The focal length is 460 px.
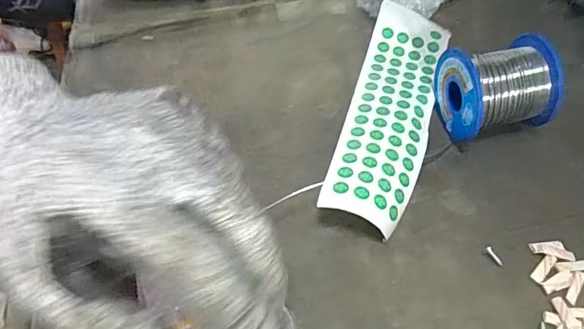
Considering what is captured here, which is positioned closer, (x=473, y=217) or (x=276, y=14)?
(x=473, y=217)

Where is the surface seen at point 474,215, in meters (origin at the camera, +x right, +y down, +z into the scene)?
(0.119, 0.034, 0.292)

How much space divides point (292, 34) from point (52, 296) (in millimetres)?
315

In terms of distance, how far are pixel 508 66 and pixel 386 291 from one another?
0.570 ft

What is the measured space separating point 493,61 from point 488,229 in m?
0.114

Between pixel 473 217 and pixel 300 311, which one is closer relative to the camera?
pixel 300 311

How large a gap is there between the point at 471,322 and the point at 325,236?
0.100 m

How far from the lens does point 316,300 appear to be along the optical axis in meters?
0.264

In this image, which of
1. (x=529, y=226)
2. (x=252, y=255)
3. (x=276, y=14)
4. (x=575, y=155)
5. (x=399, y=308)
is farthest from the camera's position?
(x=276, y=14)

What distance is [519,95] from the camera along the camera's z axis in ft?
0.997

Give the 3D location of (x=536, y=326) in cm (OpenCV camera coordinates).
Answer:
(13.7, 9.1, 24.4)

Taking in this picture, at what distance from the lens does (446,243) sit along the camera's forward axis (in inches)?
11.04

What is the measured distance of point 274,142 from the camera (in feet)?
1.113

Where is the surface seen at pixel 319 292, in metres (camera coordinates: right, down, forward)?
(0.016, 0.076, 0.266)

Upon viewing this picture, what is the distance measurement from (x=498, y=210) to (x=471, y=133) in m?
0.055

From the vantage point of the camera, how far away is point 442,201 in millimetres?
299

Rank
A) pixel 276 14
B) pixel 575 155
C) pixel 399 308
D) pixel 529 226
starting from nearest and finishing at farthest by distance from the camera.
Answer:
pixel 399 308
pixel 529 226
pixel 575 155
pixel 276 14

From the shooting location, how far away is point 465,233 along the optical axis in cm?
28.5

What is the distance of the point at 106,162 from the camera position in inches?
5.54

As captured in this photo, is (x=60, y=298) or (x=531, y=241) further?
(x=531, y=241)

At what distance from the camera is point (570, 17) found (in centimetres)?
41.5

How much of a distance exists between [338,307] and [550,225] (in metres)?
0.147

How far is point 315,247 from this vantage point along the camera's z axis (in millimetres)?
283
